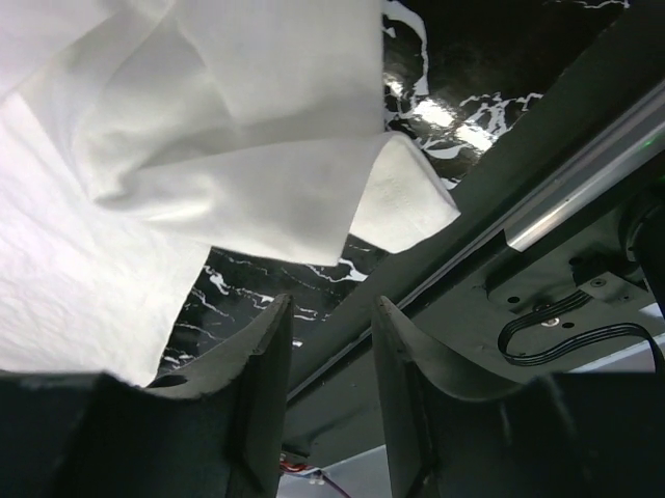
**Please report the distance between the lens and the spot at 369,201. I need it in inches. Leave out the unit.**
7.4

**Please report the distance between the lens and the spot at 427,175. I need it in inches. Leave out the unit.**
6.9

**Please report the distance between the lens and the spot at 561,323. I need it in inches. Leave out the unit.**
9.0

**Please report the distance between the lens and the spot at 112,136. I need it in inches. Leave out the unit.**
6.1

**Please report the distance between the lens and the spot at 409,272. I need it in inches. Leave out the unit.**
9.7

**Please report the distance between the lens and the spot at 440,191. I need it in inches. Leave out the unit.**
7.2

